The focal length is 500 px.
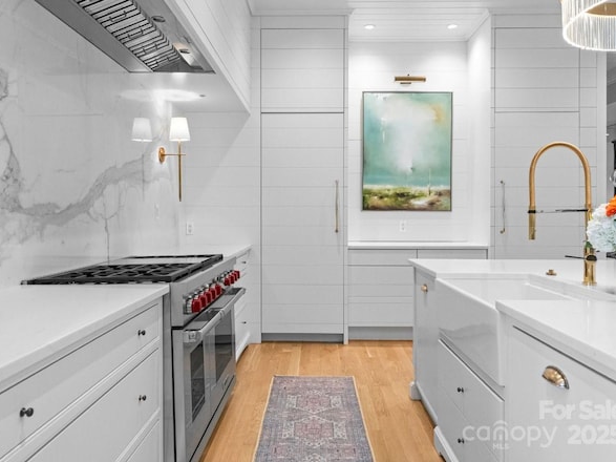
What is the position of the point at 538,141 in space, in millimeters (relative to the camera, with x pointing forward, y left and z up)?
(4228, -1947, 756)

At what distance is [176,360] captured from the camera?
6.16 feet

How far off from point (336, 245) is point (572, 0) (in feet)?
9.16

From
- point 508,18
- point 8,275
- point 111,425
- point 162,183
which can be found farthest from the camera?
point 508,18

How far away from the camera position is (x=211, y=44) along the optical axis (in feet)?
8.45

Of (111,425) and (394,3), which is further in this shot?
(394,3)

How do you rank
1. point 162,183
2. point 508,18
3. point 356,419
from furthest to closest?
point 508,18
point 162,183
point 356,419

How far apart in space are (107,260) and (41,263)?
0.59 m

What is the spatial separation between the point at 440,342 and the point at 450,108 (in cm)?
304

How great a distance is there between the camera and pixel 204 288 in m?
2.22

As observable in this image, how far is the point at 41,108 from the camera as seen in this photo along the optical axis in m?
1.96

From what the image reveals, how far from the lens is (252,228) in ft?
14.1

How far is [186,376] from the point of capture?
194 centimetres

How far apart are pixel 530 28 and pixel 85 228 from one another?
12.6 ft

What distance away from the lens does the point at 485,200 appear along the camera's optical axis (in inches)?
170

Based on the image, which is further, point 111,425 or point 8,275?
point 8,275

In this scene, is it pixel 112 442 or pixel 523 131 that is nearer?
pixel 112 442

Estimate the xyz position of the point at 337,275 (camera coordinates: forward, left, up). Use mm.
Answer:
(4307, -252, -382)

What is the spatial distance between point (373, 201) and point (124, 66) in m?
2.67

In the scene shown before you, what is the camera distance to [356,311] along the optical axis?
436 centimetres

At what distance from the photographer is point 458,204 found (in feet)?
15.6

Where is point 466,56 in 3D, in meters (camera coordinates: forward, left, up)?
(4.74, -1.50, 1.65)

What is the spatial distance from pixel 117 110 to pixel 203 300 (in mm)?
1239
